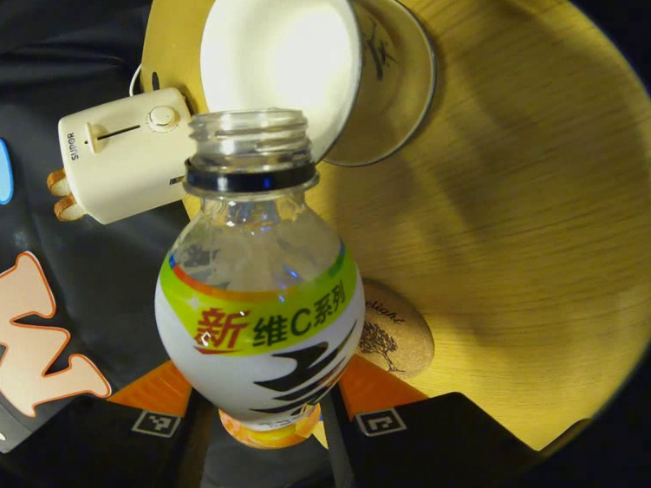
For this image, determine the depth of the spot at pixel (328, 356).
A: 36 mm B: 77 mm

B

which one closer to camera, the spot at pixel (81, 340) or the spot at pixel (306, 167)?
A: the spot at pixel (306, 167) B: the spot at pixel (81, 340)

A

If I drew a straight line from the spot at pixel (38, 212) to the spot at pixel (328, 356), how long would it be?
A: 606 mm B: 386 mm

A

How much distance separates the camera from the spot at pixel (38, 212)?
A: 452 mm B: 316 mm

B

